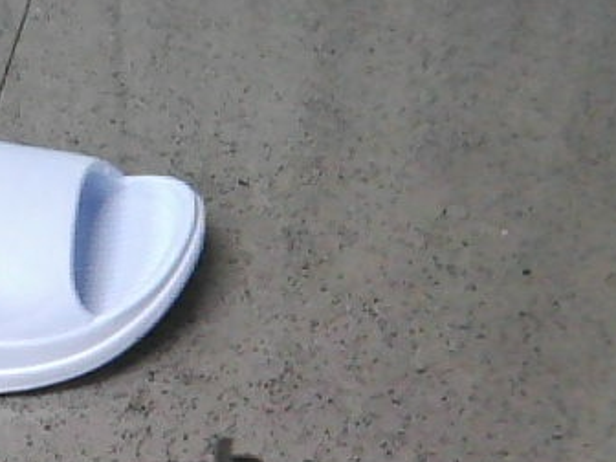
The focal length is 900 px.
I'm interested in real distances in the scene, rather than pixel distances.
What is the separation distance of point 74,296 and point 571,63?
1.026ft

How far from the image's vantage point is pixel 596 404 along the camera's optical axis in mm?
329

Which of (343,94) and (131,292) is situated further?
(343,94)

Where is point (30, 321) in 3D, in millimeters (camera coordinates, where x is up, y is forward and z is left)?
(-31, 297, 94)

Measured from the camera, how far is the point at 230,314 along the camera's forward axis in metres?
0.345

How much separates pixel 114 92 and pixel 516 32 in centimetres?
22.4

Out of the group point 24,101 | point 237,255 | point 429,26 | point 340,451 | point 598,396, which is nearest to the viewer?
point 340,451

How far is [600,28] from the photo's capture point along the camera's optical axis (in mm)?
532

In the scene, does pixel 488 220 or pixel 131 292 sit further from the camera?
pixel 488 220

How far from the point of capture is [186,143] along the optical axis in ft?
1.395

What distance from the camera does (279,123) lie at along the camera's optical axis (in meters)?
0.442

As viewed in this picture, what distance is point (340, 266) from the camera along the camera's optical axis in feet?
1.215

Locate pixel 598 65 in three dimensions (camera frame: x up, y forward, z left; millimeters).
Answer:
(85, 501, -149)

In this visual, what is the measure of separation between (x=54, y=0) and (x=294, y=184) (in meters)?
0.211

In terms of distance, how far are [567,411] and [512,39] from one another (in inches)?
10.03

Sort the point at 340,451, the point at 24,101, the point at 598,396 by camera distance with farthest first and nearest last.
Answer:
the point at 24,101, the point at 598,396, the point at 340,451

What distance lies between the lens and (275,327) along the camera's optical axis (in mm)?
342

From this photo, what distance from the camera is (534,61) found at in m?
0.501

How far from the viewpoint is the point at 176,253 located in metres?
0.324

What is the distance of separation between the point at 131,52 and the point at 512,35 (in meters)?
0.208

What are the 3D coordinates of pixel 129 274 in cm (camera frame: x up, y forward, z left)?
(-1.6, 32.8, 6.6)

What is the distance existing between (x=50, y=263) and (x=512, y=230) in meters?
0.197
